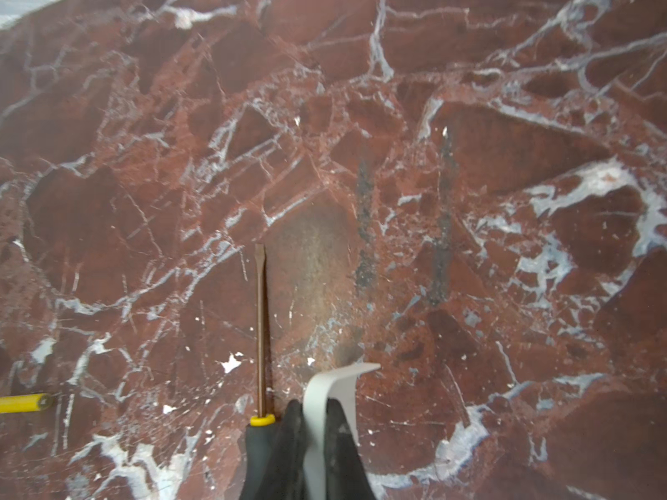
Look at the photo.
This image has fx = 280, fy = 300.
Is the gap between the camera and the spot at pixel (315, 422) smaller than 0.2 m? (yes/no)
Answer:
Yes
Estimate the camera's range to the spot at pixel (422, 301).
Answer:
Roughly 0.167 m.
